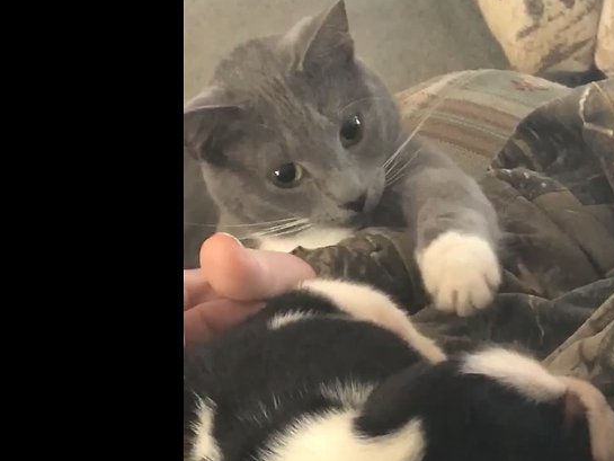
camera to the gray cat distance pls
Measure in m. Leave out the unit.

0.694

